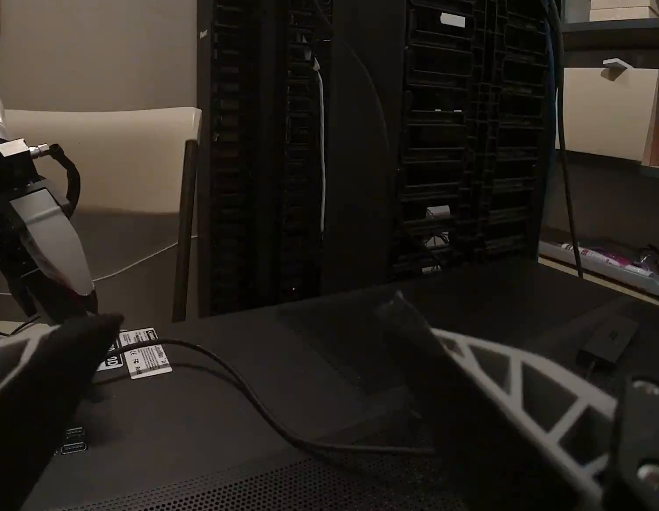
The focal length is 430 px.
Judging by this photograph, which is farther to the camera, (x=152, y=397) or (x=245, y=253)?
(x=245, y=253)

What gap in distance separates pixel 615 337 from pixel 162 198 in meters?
0.692

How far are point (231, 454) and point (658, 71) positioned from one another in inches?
51.75

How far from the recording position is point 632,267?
120.7 centimetres

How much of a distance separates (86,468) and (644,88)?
54.18 inches

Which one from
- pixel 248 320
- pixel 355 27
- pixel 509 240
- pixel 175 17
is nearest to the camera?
pixel 248 320

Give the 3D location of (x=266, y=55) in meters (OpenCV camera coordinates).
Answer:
(-0.147, -0.510, 1.028)

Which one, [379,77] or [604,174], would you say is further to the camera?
[604,174]

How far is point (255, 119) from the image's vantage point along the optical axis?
43.00 inches

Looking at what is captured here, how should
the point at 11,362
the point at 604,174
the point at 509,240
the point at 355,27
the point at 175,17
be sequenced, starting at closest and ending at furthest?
the point at 11,362 → the point at 355,27 → the point at 509,240 → the point at 175,17 → the point at 604,174

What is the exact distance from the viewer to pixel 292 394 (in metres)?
0.300

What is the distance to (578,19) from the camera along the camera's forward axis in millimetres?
1270

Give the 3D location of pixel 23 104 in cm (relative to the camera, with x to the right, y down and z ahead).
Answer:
(-72.4, -35.7, 86.0)

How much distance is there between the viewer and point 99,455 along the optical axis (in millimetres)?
221

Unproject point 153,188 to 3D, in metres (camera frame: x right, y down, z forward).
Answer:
(-0.323, -0.124, 0.753)

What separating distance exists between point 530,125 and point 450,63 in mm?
183

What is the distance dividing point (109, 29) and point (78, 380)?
44.59 inches

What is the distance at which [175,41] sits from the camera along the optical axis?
102.1cm

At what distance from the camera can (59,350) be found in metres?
0.081

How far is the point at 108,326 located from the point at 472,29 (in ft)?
1.793

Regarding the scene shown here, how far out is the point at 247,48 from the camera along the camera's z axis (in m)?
1.028

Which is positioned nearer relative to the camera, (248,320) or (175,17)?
(248,320)

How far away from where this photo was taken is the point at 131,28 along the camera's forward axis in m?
0.951
